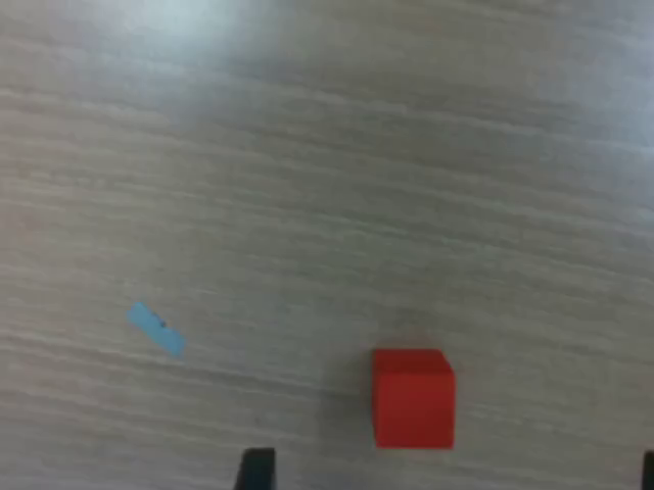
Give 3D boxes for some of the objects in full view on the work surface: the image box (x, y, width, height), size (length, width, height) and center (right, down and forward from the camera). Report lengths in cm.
1. red cube: [373, 349, 83, 100], [2.6, 2.5, 2.6], [2.8, 5.1, 21.3] cm

